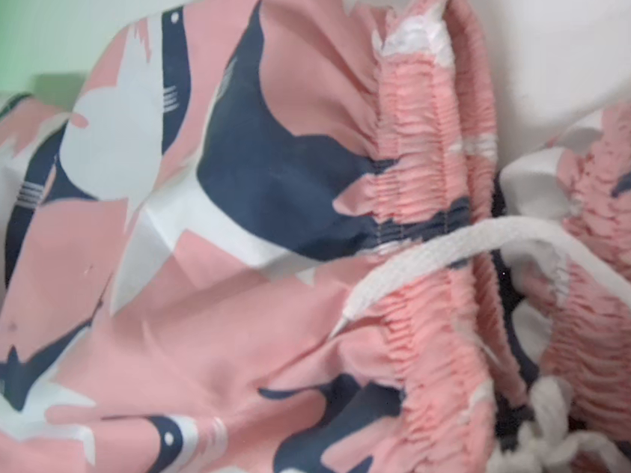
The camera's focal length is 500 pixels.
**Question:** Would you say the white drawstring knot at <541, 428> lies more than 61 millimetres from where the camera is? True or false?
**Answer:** True.

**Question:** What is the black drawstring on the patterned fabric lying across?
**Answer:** The drawstring is white, not black, and it lies across the gathered elastic waistband.

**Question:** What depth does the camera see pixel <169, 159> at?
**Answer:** ~211 millimetres.

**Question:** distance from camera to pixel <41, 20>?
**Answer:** ~381 millimetres.

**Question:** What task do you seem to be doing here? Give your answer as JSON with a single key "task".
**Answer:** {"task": "handling clothing, possibly to fold or sort it"}

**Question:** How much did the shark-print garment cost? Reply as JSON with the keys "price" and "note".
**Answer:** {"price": null, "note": "The price can't be told from the photo."}

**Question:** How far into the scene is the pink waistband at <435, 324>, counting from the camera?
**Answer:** ~117 millimetres.

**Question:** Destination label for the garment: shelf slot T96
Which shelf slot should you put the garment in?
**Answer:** Slot T96

